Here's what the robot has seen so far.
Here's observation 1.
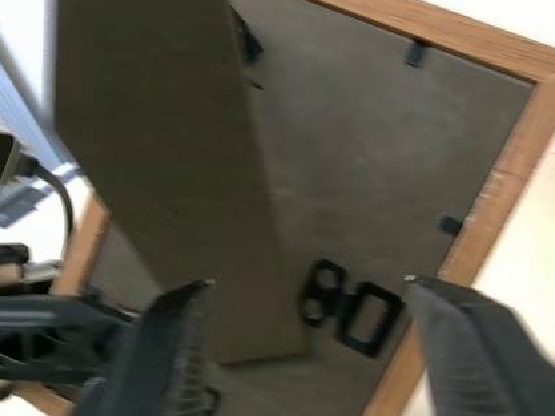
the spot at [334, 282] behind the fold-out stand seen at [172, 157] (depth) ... 46 mm.
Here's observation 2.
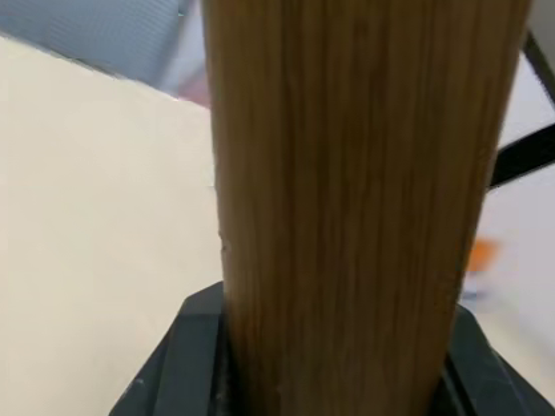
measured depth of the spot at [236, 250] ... 63 mm.
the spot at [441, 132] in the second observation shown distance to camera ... 55 mm.
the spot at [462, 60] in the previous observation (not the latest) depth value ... 151 mm.
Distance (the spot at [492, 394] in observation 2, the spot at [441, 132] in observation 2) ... 32 mm.
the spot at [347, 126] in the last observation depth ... 54 mm.
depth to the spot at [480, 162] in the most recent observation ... 57 mm.
